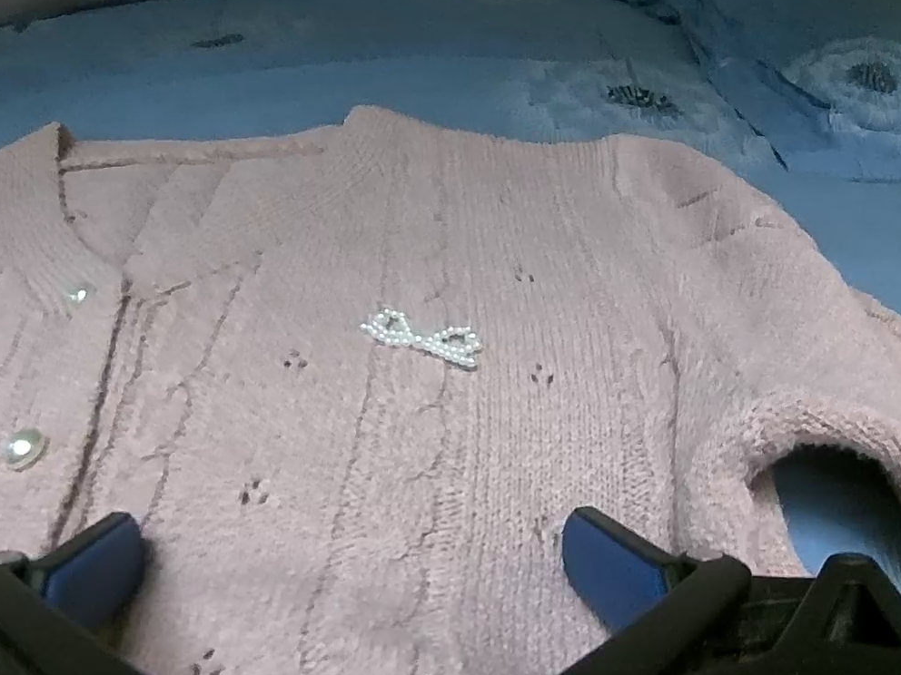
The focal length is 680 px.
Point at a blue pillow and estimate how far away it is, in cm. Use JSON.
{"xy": [889, 63], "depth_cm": 31.7}
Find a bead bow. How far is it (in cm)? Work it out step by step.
Position in the image: (436, 344)
Opposite edges: (368, 318), (480, 353)
Span in the image = √((480 - 368)² + (353 - 318)²) = 117 px
Physical span ≈ 3.7 cm
Distance from the camera = focal length · physical span / span in the image = 680 · 3.7 / 117 = 21.5 cm
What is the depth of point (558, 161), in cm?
28.1
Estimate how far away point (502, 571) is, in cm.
13.7
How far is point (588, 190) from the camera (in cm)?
26.0
